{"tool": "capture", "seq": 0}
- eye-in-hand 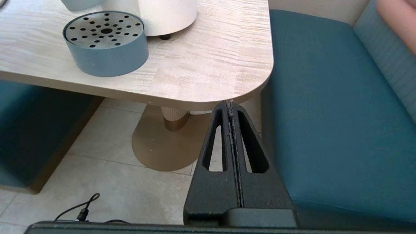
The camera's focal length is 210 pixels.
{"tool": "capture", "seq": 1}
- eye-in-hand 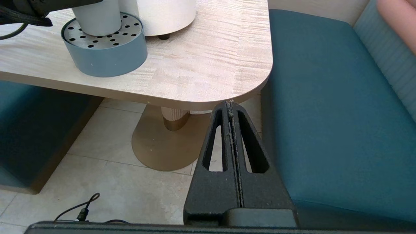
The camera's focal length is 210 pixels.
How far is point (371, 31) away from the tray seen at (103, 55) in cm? Looks like 130.1 centimetres.
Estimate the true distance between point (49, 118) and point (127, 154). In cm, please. Close to 35.3 centimetres.
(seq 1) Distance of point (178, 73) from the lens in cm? It's 34.2 centimetres away.
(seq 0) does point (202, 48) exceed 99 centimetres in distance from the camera No
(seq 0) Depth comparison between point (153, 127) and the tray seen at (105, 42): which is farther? It would be point (153, 127).
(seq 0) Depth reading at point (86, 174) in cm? Estimated at 95.3 centimetres.
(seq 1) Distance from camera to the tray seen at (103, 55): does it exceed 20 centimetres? Yes
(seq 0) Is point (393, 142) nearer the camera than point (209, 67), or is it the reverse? Point (209, 67), by the look of it.
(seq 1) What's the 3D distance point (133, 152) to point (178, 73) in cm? Around 78.9 centimetres, point to point.
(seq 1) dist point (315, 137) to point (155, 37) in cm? About 53.4 centimetres, straight-line.
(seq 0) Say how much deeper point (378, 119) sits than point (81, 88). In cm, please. Estimated 39.7 centimetres.
